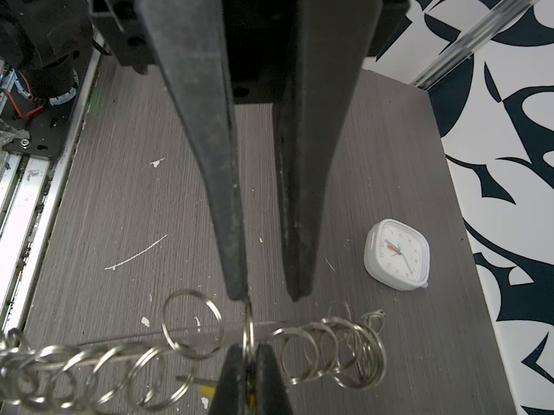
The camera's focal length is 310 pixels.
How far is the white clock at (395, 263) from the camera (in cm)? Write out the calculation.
True span: about 9.9 cm
Opposite edges: (393, 288), (400, 222)
Span in the image = sqrt((400 - 393)^2 + (288 - 222)^2) = 66 px
Distance from the camera = focal length * true span / span in the image = 310 * 9.9 / 66 = 46.5 cm
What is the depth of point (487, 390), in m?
0.486
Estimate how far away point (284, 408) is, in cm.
6.8
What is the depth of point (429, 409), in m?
0.435
